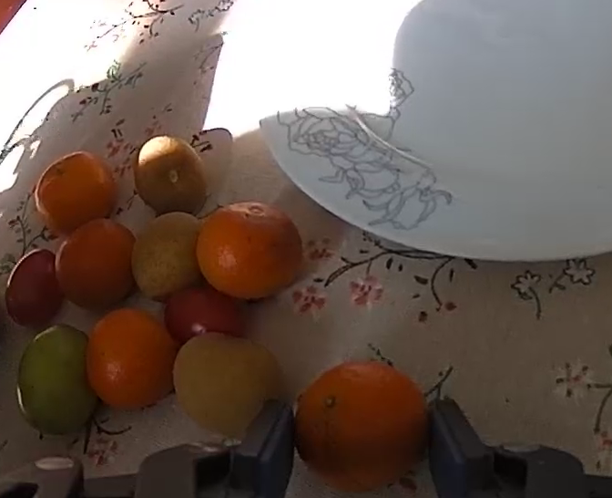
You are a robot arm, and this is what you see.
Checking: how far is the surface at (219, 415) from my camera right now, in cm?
17.1 cm
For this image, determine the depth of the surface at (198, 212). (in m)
0.237 m
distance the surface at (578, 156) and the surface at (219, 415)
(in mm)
127 mm
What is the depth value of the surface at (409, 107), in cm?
22.3 cm
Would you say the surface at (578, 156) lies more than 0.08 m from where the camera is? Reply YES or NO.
YES
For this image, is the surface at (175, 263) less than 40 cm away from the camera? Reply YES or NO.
YES
